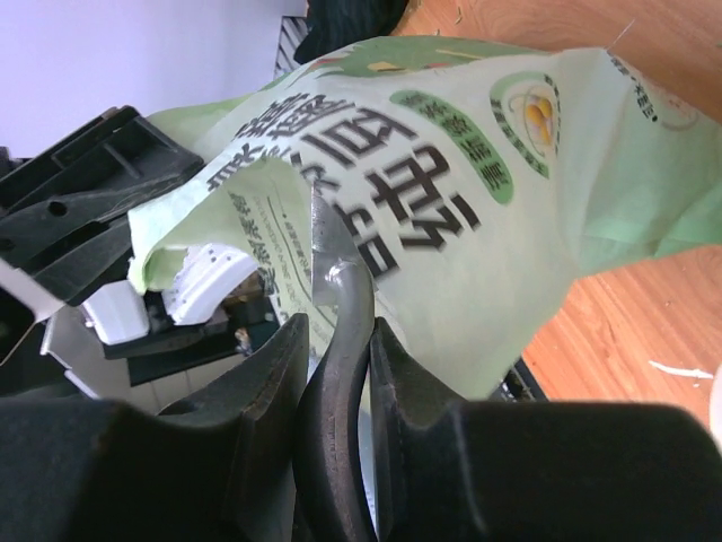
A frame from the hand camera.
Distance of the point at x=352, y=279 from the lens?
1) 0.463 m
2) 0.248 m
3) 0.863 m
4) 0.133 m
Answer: 4
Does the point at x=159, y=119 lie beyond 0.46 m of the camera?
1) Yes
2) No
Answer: 2
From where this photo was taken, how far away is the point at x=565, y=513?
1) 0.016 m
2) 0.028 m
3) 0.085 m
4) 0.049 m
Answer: 2
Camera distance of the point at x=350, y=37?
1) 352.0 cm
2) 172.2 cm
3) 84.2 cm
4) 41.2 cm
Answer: 4
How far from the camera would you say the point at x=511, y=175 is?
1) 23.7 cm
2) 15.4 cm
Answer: 2
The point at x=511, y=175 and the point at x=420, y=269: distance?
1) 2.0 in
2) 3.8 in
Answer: 1
